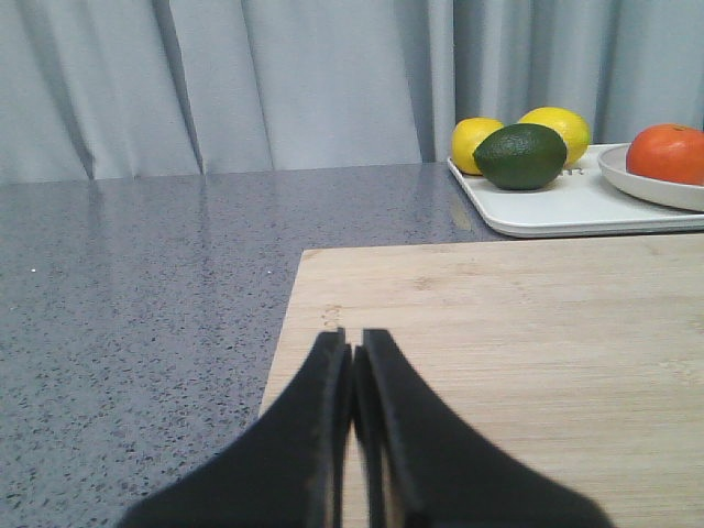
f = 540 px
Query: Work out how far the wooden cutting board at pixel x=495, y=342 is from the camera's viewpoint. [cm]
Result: Estimated at 26.3 cm.
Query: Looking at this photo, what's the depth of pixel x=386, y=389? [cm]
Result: I'd estimate 9.2 cm.
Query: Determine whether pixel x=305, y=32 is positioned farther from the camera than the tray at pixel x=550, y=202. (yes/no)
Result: yes
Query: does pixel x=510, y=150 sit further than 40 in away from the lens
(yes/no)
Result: no
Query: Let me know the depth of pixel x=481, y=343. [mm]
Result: It's about 263 mm away.
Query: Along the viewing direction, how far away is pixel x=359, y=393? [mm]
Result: I'd say 112 mm.
